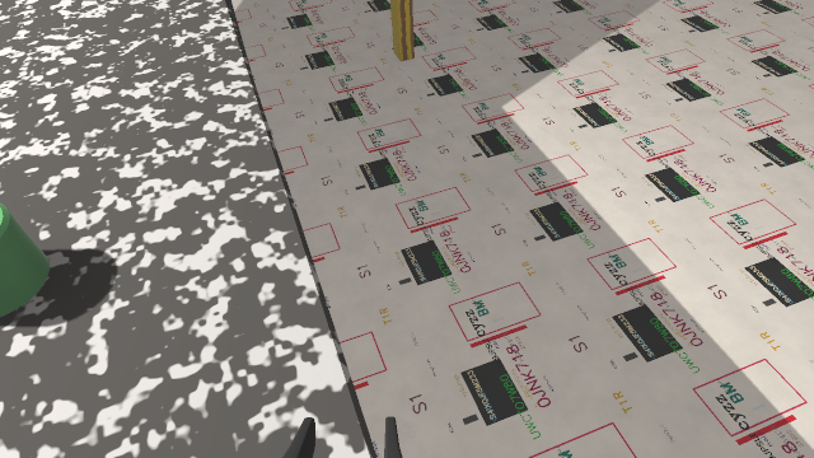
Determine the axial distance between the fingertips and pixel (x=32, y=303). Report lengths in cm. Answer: about 8.6 centimetres
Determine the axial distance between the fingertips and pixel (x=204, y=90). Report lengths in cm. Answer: about 20.0 centimetres
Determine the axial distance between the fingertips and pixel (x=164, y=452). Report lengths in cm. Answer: about 3.9 centimetres
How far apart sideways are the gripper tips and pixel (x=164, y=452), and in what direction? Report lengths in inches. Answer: left 2.3 inches
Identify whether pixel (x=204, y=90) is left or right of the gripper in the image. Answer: left
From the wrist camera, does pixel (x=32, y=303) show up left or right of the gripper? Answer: left
